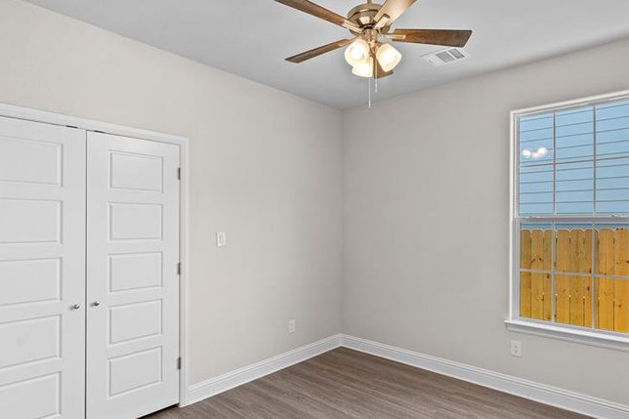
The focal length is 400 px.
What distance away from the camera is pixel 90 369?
9.16 feet

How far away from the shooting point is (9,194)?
8.27 ft

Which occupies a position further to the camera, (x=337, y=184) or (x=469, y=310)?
(x=337, y=184)

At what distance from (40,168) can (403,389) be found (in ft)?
10.2

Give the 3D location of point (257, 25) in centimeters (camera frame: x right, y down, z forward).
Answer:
(-37, -122, 283)

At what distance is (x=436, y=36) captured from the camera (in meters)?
2.07

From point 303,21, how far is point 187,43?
94 cm

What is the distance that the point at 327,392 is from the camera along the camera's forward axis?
11.1 ft

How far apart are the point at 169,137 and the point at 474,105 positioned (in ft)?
8.46

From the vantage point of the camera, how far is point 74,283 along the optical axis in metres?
2.75

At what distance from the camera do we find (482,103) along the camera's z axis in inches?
138

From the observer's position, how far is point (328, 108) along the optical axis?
462 centimetres

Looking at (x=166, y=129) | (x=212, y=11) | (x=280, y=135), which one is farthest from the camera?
(x=280, y=135)

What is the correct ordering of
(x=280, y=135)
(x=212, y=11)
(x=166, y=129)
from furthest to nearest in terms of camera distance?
(x=280, y=135) > (x=166, y=129) > (x=212, y=11)

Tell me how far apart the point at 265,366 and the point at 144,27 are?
2934 mm

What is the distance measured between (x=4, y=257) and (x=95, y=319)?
0.66 m

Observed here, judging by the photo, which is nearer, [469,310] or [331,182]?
[469,310]

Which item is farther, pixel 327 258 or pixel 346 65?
pixel 327 258

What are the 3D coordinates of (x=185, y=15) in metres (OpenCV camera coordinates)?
(-0.81, -1.23, 2.75)

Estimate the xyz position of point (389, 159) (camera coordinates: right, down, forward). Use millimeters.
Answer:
(800, -516, 4232)

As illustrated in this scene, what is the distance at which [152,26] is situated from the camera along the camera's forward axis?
2.91 metres

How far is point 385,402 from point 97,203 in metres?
2.58

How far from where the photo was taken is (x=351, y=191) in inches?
182
